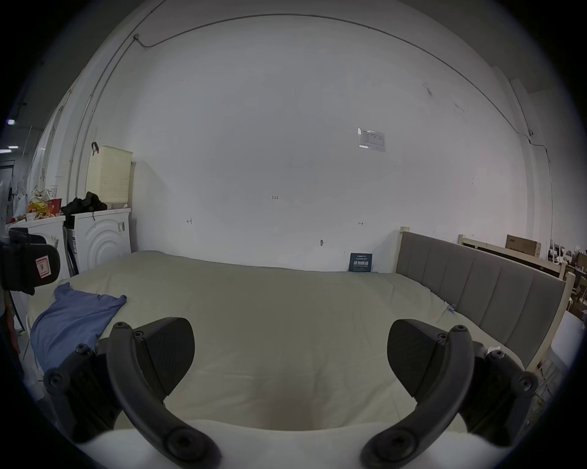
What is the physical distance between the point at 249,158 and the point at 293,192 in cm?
39.0

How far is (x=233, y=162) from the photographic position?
43.40 inches

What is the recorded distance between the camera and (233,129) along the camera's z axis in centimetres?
106.6

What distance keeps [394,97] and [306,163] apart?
1059 millimetres

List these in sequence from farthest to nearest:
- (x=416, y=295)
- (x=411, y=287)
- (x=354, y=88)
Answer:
(x=354, y=88) → (x=411, y=287) → (x=416, y=295)

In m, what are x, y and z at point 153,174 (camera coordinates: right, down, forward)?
(-1.176, -0.508, 1.093)

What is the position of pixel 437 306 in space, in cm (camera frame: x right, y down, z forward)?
(64.6, 32.2, 56.3)

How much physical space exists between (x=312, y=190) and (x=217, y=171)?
0.681 meters

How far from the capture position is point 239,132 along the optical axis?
107.1cm

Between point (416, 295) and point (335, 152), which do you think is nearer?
point (416, 295)

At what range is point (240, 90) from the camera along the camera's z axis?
3.322ft

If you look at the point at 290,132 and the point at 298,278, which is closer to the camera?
the point at 298,278

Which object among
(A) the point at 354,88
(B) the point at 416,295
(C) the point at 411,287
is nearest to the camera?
(B) the point at 416,295

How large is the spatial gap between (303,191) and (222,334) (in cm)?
95.3

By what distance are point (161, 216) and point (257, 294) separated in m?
1.078

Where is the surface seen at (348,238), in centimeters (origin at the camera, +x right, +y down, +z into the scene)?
(38.5, 2.4, 118.2)

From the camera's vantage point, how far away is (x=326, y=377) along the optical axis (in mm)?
326

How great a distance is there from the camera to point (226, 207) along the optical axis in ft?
3.749

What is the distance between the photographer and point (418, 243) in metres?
0.906

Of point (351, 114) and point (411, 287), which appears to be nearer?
point (411, 287)

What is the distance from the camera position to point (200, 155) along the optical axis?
108.8 centimetres

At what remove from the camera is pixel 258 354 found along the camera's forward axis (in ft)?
1.290

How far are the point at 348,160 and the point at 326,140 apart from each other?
0.689 ft
